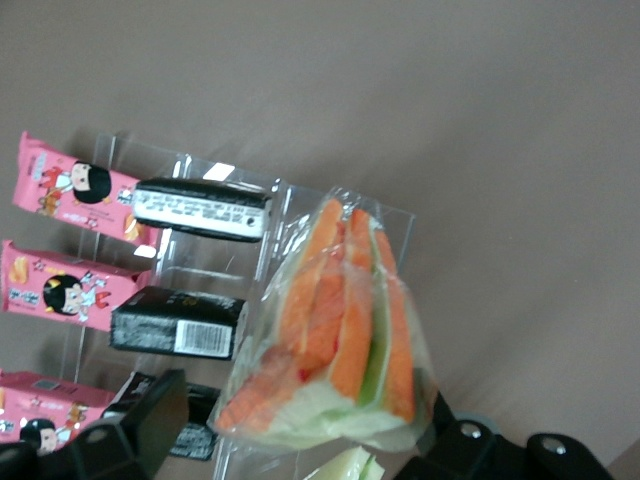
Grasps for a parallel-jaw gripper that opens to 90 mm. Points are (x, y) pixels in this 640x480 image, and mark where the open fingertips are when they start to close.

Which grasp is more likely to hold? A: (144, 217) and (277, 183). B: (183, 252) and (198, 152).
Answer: B

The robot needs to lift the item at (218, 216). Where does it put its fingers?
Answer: [[208, 248], [216, 164]]

